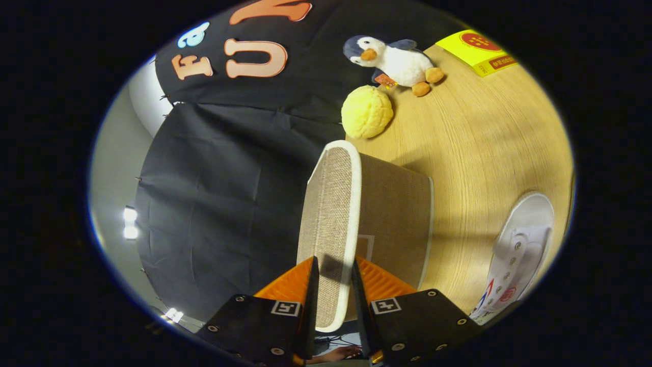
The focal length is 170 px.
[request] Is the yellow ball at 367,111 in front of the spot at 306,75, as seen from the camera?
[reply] yes
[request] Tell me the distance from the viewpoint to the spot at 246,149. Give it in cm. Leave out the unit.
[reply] 86
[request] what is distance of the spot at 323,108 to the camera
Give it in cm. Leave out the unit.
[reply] 88
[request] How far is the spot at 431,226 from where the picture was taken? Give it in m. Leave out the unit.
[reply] 0.24
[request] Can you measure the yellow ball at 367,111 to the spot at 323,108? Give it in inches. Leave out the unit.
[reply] 25
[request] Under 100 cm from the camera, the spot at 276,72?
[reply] yes
